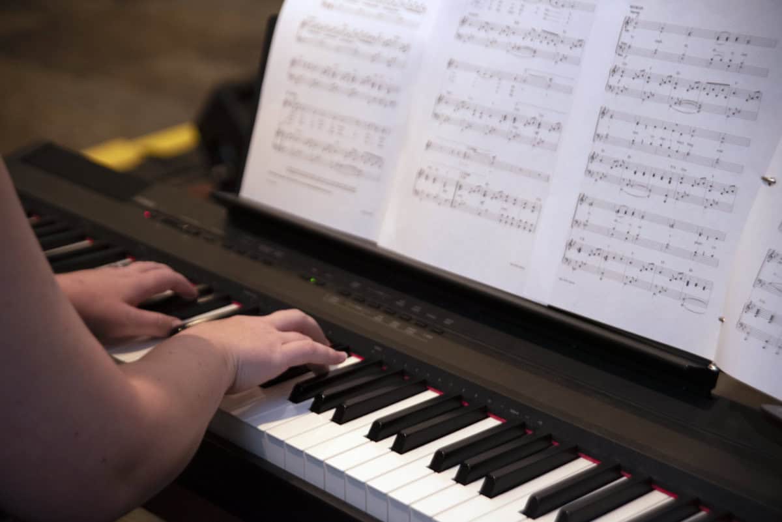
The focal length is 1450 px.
**Question:** the camera and the white piano key at (339, 431) less than 0.6 m apart?
**Answer:** No

**Question:** 0.73 m — is the black piano key at (527, 470) closer than that to the camera?
**Answer:** No

**Question:** What is the distance between the camera and point (633, 333)? A rough figure will do.
**Answer:** 1.2 m

**Question:** From this vantage point, how far off is point (595, 29)? A rough figure will do.
**Answer:** 1.2 m

**Question:** Less than 2.4 m from the camera: is that where point (514, 304) is?
**Answer:** Yes

